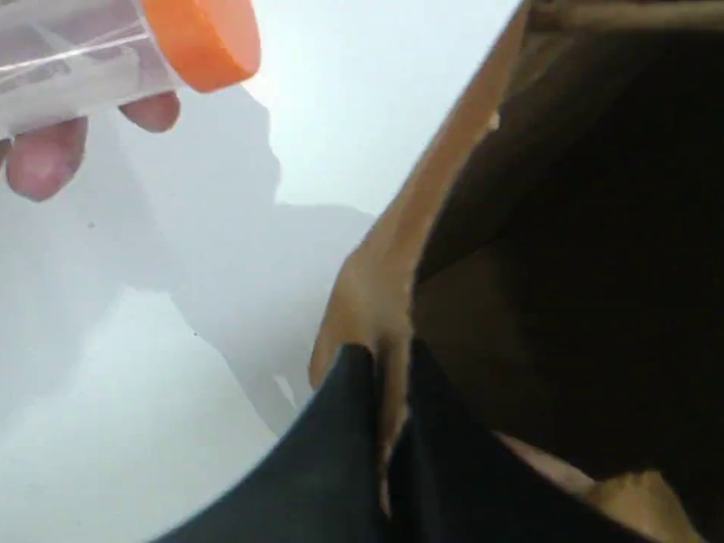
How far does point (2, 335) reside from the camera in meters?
0.363

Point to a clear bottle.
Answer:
(44, 69)

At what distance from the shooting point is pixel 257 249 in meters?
0.350

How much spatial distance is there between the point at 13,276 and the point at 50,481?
10.7cm

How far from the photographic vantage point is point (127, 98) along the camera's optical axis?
0.153 m

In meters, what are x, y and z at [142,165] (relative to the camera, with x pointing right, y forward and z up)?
(-0.117, 0.361, 0.057)

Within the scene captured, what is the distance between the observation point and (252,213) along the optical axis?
13.86 inches

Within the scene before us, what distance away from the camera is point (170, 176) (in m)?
0.359

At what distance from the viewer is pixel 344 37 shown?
1.164 feet

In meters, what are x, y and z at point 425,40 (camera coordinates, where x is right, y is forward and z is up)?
(0.033, 0.350, 0.121)

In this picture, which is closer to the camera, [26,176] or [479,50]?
[26,176]

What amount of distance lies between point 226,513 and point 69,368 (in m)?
0.321

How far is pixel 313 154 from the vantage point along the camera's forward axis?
0.351m

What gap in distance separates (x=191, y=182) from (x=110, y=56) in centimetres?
22.0

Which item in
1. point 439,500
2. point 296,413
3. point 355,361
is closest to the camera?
point 439,500

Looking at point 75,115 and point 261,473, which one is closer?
point 261,473

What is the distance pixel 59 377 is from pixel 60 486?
0.054m

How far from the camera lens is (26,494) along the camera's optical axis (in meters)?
0.354
